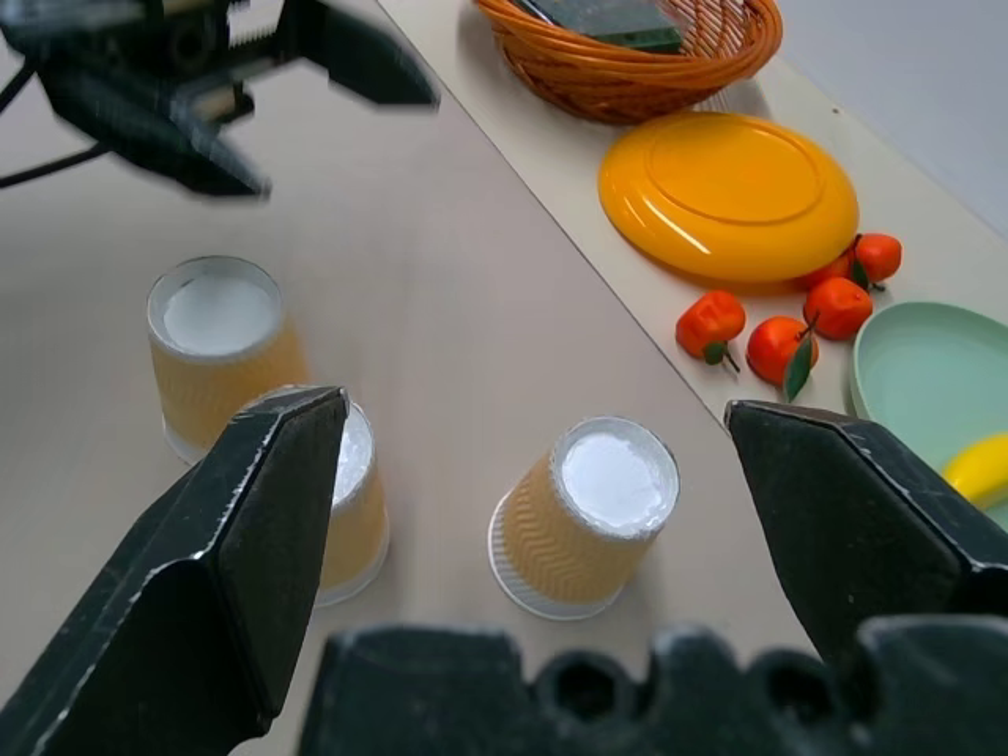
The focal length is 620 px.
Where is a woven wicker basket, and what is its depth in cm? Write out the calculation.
Pixel: (600, 82)
Edge pixels: (506, 61), (767, 61)
Apparent size = 767 - 506 = 261 px
Real size ≈ 21.9 cm
Depth = focal length * real size / apparent size = 620 * 21.9 / 261 = 52.0 cm
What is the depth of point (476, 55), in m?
0.56
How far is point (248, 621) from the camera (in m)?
0.06
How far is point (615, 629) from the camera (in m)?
0.29
